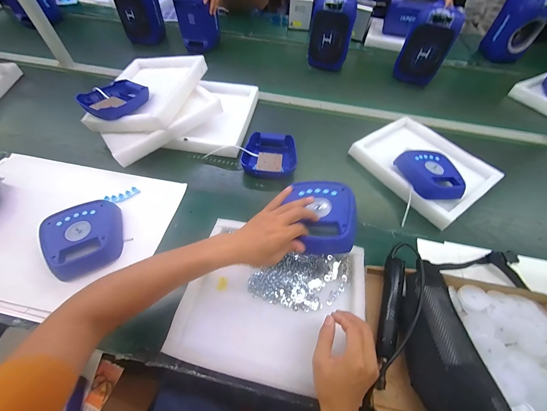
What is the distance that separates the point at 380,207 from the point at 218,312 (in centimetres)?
51.7

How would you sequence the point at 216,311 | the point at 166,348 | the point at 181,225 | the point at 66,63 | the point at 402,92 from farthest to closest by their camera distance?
1. the point at 402,92
2. the point at 66,63
3. the point at 181,225
4. the point at 216,311
5. the point at 166,348

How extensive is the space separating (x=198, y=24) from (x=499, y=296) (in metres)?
1.427

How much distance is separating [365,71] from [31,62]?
5.014ft

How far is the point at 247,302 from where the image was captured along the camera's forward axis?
0.492 metres

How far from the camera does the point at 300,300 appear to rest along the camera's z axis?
49.4 cm

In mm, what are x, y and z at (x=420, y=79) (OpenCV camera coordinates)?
(646, -555, 1043)

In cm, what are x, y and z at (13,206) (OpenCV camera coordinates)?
(-67.6, 0.2, 61.6)

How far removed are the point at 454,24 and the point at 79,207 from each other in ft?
4.414

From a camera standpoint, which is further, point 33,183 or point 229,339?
point 33,183

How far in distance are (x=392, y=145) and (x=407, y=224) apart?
0.283 m

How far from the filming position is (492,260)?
1.856 feet

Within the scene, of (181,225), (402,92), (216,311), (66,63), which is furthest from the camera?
(402,92)

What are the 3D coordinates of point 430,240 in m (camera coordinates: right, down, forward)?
(0.403, 0.090, 0.609)

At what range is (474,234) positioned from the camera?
622 mm

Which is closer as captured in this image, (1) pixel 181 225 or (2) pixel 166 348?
(2) pixel 166 348

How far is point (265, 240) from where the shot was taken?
0.404 metres

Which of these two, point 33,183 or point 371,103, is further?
point 371,103

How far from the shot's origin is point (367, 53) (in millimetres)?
1223

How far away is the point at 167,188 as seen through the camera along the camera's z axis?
0.663m

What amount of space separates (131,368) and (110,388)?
6.7cm

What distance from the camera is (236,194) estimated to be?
69.0cm

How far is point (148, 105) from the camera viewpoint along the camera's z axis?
0.765 metres
